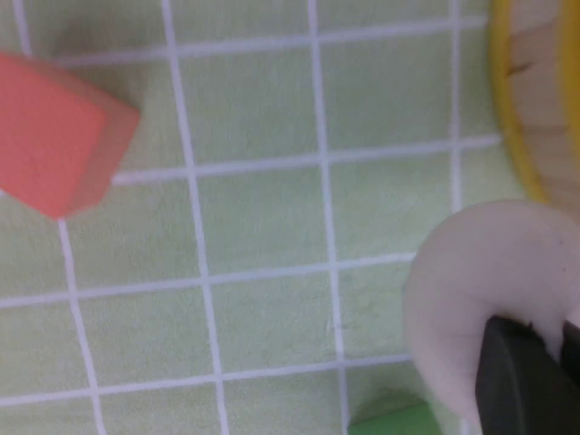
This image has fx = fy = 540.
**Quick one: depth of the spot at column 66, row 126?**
16.0 centimeters

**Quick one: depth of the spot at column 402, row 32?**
18.8 centimeters

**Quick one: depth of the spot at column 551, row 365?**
8.9 centimeters

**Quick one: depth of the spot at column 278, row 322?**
21.0 centimeters

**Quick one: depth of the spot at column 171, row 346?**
21.2 centimeters

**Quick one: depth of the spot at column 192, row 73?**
19.1 centimeters

